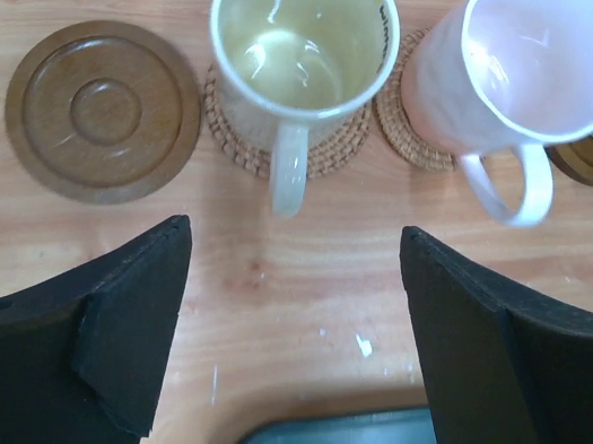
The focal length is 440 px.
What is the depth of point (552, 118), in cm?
22.7
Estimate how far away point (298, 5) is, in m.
0.226
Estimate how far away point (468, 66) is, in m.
0.198
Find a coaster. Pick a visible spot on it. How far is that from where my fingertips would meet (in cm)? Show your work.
Where the fingertips would meet: at (293, 231), depth ≈ 14.9 cm
Coaster: at (104, 104), depth ≈ 26.2 cm
Forward = object depth - fingertip depth = 26.2 - 14.9 = 11.3 cm
Right of the fingertips ≈ -11.3 cm
Down from the fingertips ≈ -6.2 cm
Straight-line distance = √(forward² + right² + down²) = √(11.3² + (-11.3)² + (-6.2)²) = 17.1 cm
